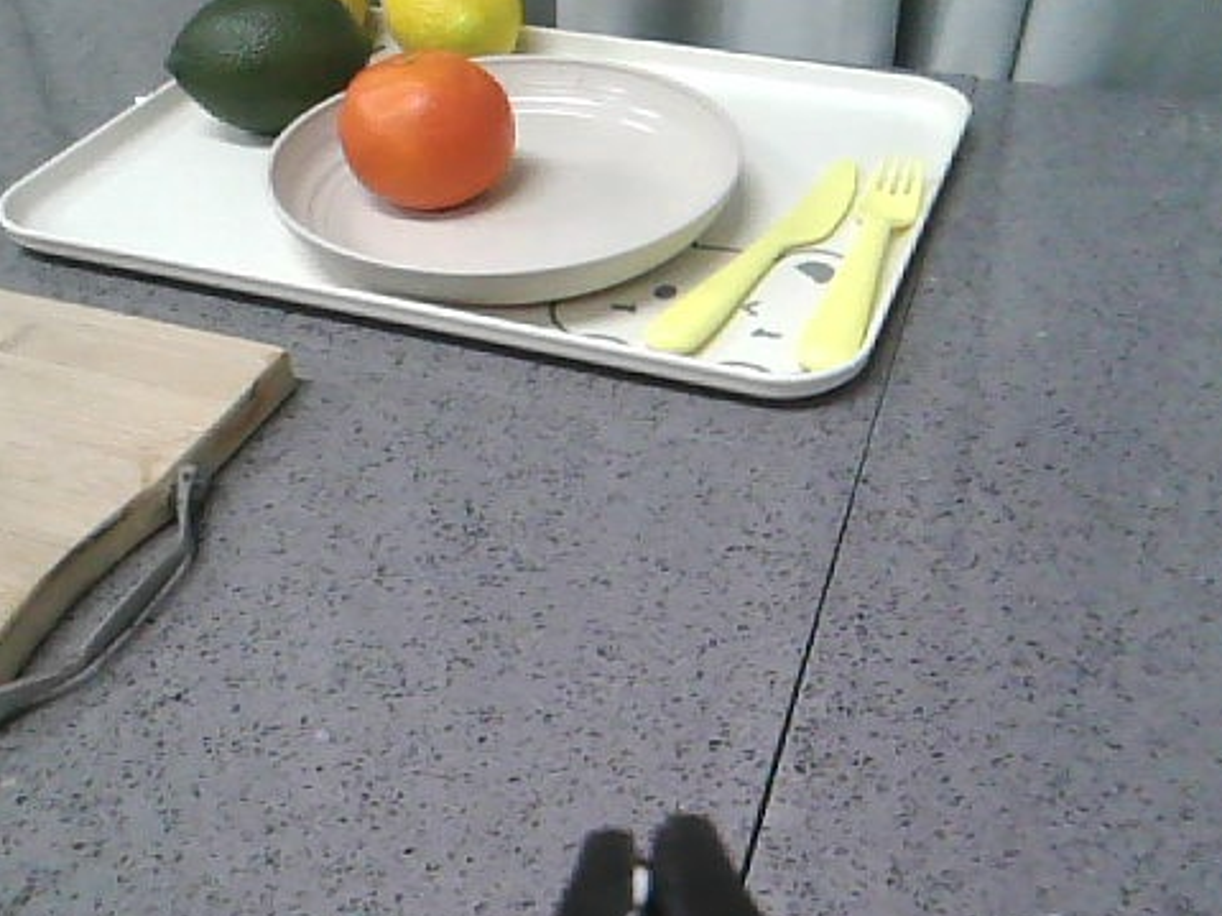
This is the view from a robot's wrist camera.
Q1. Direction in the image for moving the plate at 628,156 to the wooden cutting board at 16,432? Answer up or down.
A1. down

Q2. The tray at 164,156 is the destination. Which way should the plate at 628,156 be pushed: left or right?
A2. left

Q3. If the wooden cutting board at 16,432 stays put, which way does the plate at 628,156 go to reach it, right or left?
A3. left

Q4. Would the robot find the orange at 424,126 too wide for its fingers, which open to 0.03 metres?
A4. yes

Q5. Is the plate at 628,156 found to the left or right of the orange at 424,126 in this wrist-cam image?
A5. right

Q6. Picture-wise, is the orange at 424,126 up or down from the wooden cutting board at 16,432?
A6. up

